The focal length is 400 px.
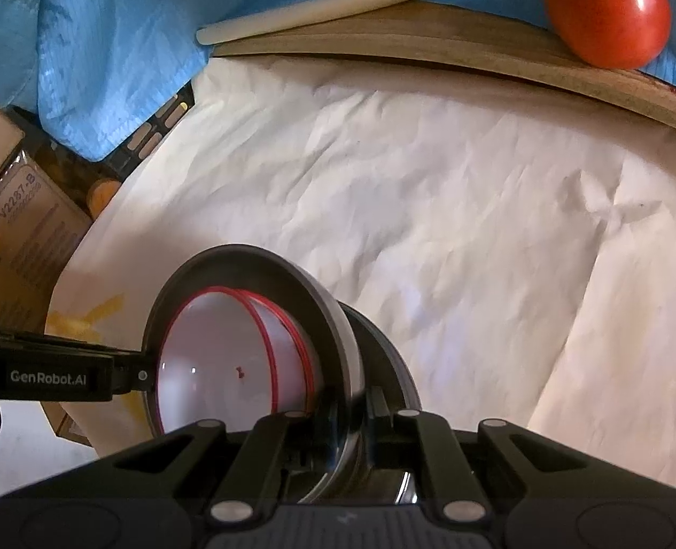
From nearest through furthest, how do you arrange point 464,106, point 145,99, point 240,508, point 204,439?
point 240,508
point 204,439
point 464,106
point 145,99

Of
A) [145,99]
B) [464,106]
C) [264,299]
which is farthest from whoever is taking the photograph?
[145,99]

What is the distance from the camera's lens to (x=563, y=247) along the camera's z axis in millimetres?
193

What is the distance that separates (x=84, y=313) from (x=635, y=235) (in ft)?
1.43

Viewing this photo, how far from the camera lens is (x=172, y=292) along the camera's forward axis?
6.70 inches

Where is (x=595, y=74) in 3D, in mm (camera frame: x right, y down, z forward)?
(136, -110, 156)

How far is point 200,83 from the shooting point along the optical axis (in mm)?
362

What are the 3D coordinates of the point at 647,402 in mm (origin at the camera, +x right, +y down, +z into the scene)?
(156, 62, 143)

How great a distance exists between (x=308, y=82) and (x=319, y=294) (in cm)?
27.1

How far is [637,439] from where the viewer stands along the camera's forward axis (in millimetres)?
139

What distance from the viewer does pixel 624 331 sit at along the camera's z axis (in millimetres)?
162

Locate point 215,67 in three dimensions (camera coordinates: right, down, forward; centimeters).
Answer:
(-12.5, -21.0, 34.2)

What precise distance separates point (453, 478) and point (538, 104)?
247 mm

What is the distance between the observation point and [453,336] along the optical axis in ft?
0.65

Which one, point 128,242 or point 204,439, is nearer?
point 204,439

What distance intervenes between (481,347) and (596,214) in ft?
0.35

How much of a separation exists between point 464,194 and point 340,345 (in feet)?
0.49

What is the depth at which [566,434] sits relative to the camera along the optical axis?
0.511ft

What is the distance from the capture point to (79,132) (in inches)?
11.73

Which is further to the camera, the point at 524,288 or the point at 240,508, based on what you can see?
the point at 524,288

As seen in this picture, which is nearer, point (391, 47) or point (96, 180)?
point (391, 47)

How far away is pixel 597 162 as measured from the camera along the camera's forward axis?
198 mm

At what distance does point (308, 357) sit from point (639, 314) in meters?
0.17
